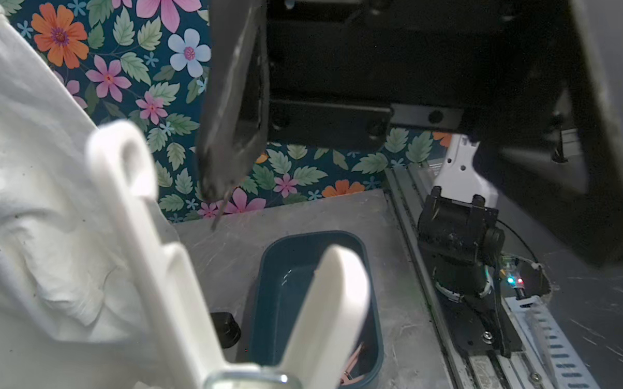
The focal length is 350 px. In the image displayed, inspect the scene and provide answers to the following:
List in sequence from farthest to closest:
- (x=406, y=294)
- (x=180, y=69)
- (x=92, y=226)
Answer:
(x=180, y=69)
(x=406, y=294)
(x=92, y=226)

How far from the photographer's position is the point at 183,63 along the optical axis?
638mm

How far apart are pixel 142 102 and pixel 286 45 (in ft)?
2.159

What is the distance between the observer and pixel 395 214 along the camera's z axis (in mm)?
716

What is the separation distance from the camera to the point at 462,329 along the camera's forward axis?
1.622ft

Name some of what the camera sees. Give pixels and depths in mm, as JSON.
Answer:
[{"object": "dark blue tray", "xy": [268, 294], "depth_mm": 570}]

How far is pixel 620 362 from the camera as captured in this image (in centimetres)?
45.5

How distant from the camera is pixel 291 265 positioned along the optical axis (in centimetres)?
62.4

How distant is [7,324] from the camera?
0.338 metres

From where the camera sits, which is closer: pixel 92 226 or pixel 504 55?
pixel 504 55

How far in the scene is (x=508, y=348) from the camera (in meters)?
0.462

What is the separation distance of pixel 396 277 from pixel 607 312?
249 millimetres

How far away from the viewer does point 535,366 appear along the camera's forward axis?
461mm

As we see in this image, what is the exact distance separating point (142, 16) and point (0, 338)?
0.523 meters

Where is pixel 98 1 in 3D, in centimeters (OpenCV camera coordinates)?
(-39.3, -33.3, 56.9)

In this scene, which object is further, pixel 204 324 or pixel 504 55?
pixel 504 55

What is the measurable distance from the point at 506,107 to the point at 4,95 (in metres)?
0.263

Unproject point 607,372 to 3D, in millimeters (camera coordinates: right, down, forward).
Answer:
(319, 181, 449)
